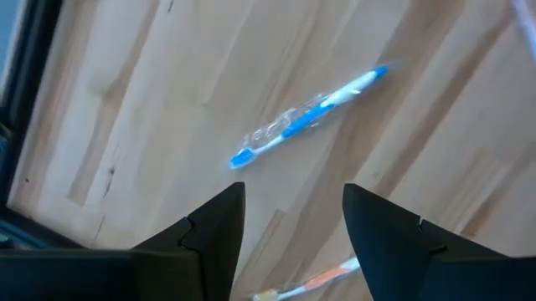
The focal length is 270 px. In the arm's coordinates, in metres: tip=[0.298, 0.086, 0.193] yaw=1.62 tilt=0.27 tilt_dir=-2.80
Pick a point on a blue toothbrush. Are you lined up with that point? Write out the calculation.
Blue toothbrush: at (306, 121)
Where the gripper would land: (293, 154)
Error right in the image ~ 0.013 m
Error up in the image ~ 0.035 m
Image right, in the arm's axes = (cos(yaw), sin(yaw)) = (cos(1.62), sin(1.62)) = (-0.049, 0.999)
Image up, in the arm's axes = (-sin(yaw), cos(yaw)) = (-0.999, -0.049)
Move = error right * image right + error up * image up = 0.013 * (-0.049, 0.999) + 0.035 * (-0.999, -0.049) = (-0.036, 0.011) m
New position = tip + move = (0.298, 0.086) + (-0.036, 0.011) = (0.262, 0.097) m
Distance to move = sqrt((-0.036)**2 + 0.011**2) = 0.038 m
Lined up (within 0.02 m)? 0.038 >= 0.02, so no
